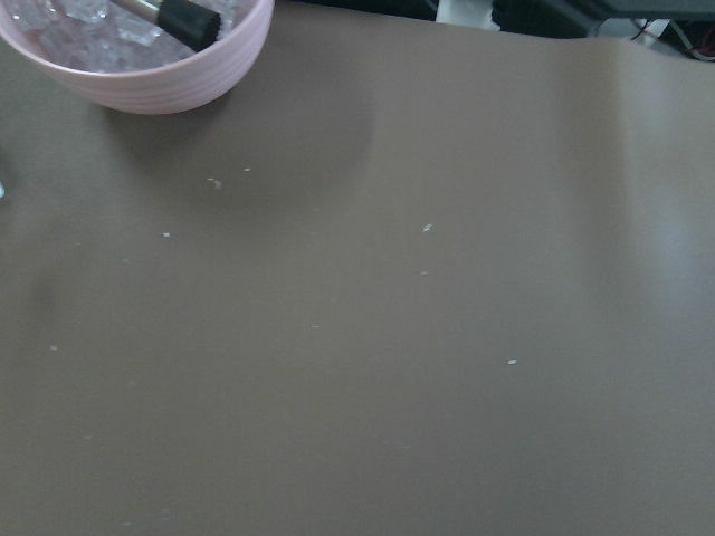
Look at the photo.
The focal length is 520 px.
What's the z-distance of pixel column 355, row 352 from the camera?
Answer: about 13 inches
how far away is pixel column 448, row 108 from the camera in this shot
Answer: about 15 inches
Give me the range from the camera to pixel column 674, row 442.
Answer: about 13 inches
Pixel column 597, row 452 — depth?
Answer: about 12 inches
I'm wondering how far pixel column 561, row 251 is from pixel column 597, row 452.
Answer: about 5 inches
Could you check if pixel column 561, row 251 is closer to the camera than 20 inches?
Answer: yes
